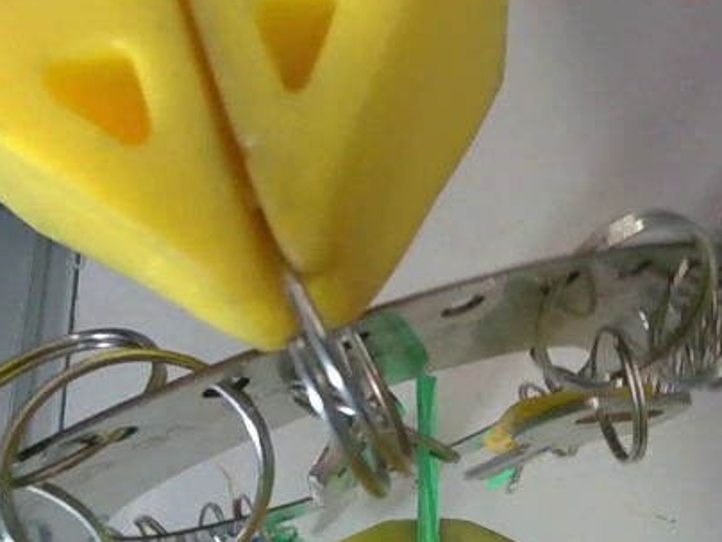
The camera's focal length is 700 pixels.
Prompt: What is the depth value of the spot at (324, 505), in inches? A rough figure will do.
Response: Roughly 10 in from the viewpoint.

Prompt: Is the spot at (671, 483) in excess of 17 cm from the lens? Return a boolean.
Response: True

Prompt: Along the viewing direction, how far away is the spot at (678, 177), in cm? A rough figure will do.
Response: Maybe 33 cm.

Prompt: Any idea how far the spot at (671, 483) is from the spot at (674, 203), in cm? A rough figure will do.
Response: It's about 13 cm.

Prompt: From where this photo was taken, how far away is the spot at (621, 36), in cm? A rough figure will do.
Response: Somewhere near 38 cm.

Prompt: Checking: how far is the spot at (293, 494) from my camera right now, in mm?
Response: I'd estimate 265 mm.

